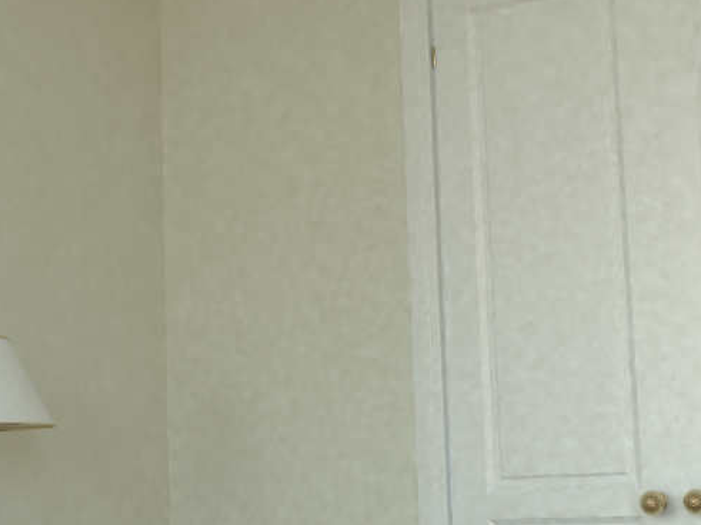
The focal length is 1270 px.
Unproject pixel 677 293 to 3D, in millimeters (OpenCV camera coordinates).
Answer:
(919, 85, 3510)

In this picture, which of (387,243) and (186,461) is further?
(186,461)

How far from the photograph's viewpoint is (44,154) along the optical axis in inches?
157

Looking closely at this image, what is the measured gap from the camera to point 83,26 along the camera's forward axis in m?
4.23

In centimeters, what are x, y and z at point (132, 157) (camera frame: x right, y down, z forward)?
(-73, -35, 436)

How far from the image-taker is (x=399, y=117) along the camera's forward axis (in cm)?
404

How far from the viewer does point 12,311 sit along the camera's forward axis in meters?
3.80

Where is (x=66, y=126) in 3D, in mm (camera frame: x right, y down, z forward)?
(-891, -426, 4098)

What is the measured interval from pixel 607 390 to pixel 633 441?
165 millimetres

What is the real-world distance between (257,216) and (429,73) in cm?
76

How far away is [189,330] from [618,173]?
158cm

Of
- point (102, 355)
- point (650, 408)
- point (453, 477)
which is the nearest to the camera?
point (650, 408)

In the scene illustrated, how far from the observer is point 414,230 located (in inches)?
155

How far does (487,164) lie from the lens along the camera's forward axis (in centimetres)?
387

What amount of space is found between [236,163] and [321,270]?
52 cm

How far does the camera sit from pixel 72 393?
3970 mm

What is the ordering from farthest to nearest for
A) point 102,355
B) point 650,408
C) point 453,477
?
point 102,355 > point 453,477 > point 650,408

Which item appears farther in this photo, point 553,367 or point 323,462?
point 323,462

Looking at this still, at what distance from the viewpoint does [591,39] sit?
12.3ft

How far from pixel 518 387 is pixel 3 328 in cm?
152

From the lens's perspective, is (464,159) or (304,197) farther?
(304,197)

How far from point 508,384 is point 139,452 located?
4.21 ft

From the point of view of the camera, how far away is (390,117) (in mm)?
4050
